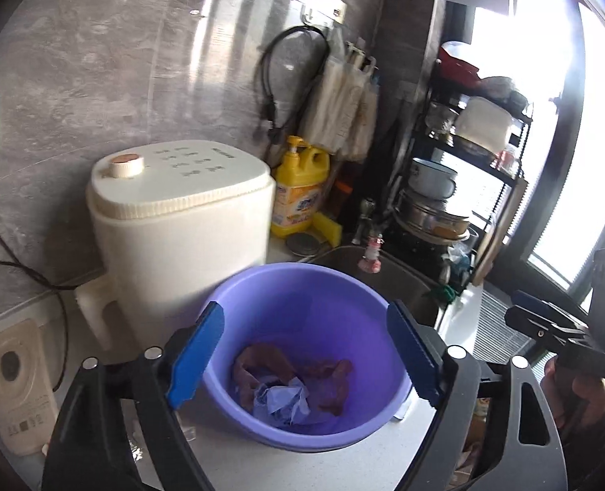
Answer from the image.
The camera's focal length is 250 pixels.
How far away does the crumpled brown paper near x=268, y=357 sit from the point where this was shot? Use a full sentence.
The scene depth at the crumpled brown paper near x=268, y=357 is 30.4 cm.
Between point x=278, y=58 and the crumpled brown paper near x=268, y=357, how far is it? Use a full sentence.
In the real scene, the crumpled brown paper near x=268, y=357 and point x=278, y=58 are separated by 51.8 cm, point to point.
What's the 3D distance the purple bucket near x=336, y=287 to point x=165, y=220? Use a full sentence.
Measured in 3D, the distance from the purple bucket near x=336, y=287 to point x=165, y=220 is 19.3 cm.
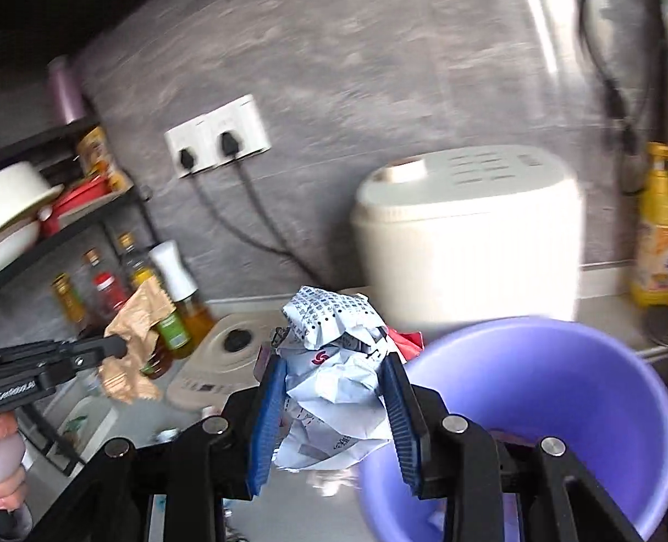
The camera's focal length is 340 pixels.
How far away does point x=194, y=420 sit from the point where this was shot? Use a full sentence.
The scene depth at point x=194, y=420 is 43.7 cm.
Between point x=233, y=264 and point x=379, y=57, how far is it? Use a full sentence.
In the real scene, point x=379, y=57 and point x=233, y=264 are separated by 41.8 cm, point to point.
What's the 3D distance point x=194, y=420 to point x=347, y=415? Use a full sentence.
Measured in 3D, the distance from point x=194, y=420 to point x=347, y=415 is 42.5 cm.
